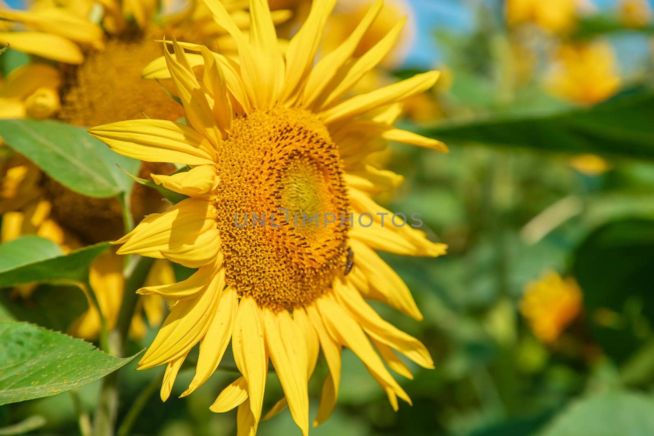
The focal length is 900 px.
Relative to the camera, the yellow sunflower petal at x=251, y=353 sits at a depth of 0.433 metres.
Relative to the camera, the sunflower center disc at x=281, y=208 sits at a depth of 0.460 metres.
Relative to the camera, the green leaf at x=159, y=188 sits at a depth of 0.416 metres.
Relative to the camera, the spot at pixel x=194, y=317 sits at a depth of 0.417 metres.
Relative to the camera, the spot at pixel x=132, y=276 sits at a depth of 0.450 metres.
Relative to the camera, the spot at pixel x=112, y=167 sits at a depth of 0.468 metres.
